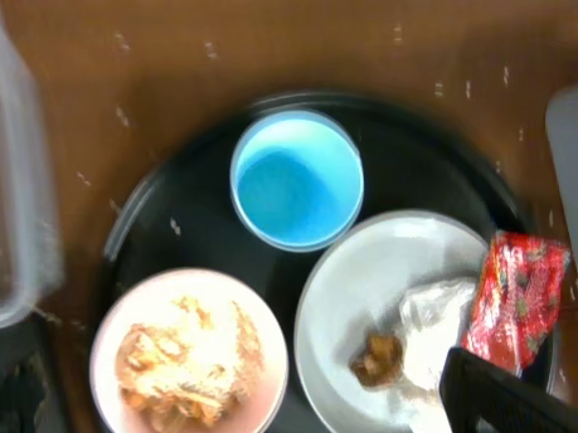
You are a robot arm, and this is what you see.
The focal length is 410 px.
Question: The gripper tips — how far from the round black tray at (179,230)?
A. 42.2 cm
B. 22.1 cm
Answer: B

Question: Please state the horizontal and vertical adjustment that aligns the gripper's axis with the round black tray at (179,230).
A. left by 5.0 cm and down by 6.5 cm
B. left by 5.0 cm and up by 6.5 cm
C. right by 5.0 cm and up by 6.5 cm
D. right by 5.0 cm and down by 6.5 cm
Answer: A

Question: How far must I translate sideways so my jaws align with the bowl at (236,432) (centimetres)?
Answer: Left by 0.6 cm

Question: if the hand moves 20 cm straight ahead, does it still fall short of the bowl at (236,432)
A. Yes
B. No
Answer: B

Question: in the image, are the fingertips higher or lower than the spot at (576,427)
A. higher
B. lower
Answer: A

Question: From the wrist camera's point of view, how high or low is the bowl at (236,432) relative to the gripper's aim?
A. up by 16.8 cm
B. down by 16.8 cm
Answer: B

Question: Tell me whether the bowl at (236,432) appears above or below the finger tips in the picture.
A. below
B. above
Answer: A

